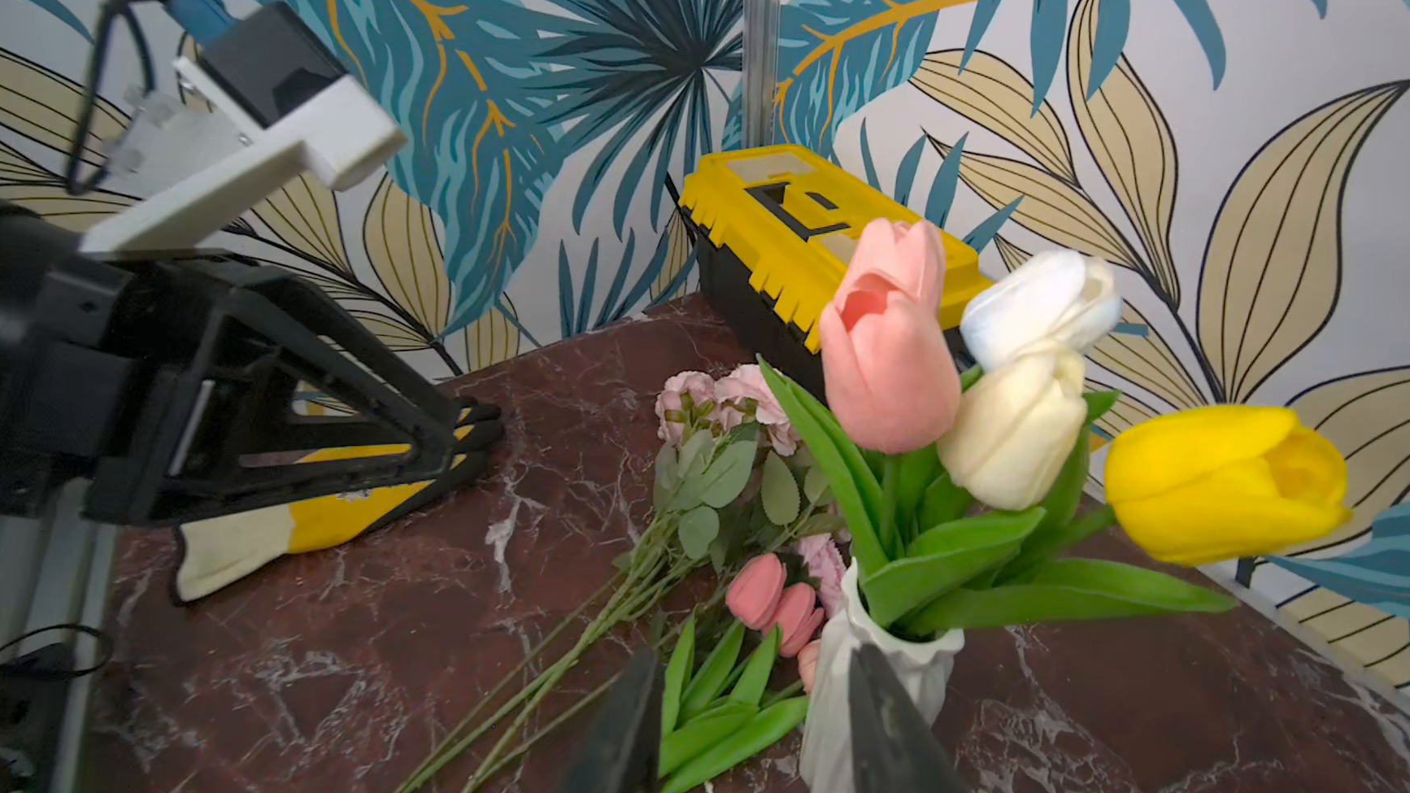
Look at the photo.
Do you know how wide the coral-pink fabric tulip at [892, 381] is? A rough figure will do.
My estimate is 0.03 m.
